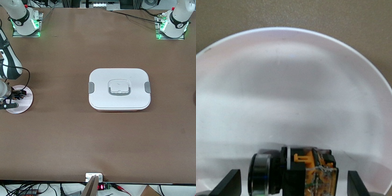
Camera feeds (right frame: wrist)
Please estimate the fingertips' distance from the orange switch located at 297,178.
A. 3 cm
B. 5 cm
A
